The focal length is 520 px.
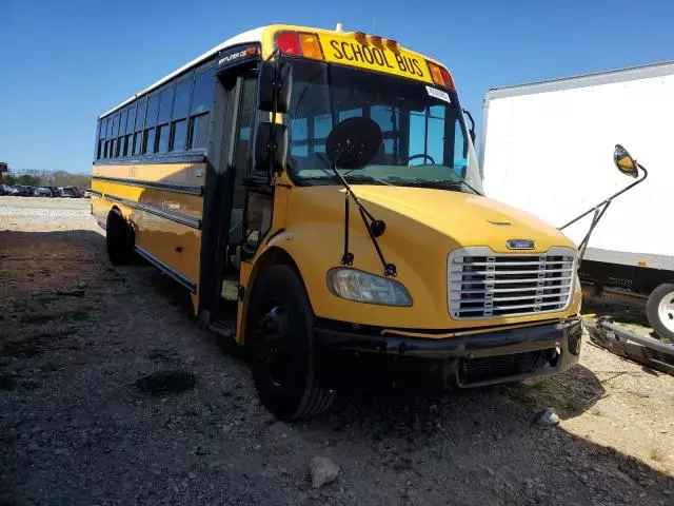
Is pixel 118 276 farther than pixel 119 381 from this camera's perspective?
Yes

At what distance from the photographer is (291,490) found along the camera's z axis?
2.80m

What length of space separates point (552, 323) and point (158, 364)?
3.18m

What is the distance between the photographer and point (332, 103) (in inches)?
149

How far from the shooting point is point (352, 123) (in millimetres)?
3248

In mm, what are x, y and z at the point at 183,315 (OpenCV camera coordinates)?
(-1796, 734, 6133)

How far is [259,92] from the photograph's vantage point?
10.6ft

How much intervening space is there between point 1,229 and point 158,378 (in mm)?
13389

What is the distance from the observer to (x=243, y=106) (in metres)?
4.45

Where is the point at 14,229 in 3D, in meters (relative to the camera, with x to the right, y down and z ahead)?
(-9.29, -0.68, 15.06)

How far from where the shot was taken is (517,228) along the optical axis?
325 centimetres

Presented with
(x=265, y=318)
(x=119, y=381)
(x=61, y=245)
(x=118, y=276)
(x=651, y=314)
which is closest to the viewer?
(x=265, y=318)

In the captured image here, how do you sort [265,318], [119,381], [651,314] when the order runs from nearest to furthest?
[265,318], [119,381], [651,314]

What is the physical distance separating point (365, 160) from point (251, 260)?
120cm

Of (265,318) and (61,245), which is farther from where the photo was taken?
(61,245)

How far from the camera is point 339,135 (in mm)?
3180

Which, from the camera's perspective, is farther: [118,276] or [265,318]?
[118,276]

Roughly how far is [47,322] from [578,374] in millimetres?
5355

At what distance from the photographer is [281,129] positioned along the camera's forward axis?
3.40 metres

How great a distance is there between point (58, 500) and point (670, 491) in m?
3.28

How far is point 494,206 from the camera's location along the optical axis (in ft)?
12.0

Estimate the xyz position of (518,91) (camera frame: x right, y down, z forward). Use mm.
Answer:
(2681, -2385, 7723)

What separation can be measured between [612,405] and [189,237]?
3999 millimetres
